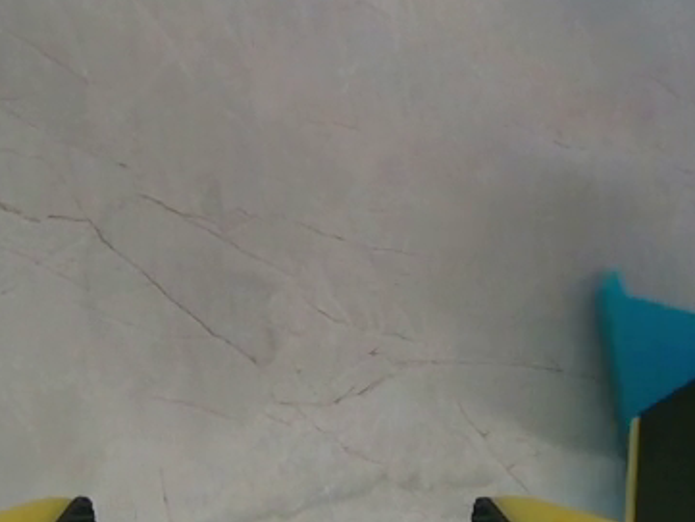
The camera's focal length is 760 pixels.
The spot at pixel 341,415 is at a depth of 221 millimeters.
Of the spot at pixel 511,235 and the spot at pixel 203,243, the one with the larger depth is the spot at pixel 511,235.
In this image, the depth of the spot at pixel 303,174 is roughly 222 millimeters.
